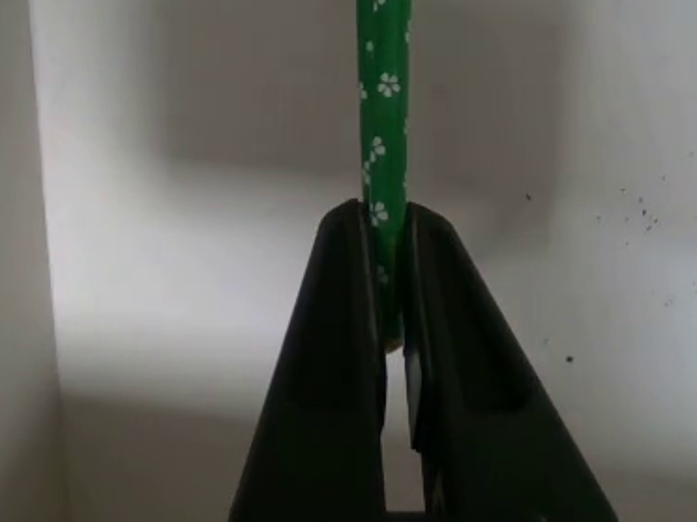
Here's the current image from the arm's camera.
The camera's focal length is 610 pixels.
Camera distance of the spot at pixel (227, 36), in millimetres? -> 150
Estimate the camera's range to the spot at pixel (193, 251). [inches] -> 6.8
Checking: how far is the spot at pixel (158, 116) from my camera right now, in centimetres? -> 15.8
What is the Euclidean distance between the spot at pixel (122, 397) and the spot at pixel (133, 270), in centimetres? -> 4.3
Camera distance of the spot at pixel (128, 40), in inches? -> 6.0
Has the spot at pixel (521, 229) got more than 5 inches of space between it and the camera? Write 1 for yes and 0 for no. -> 1
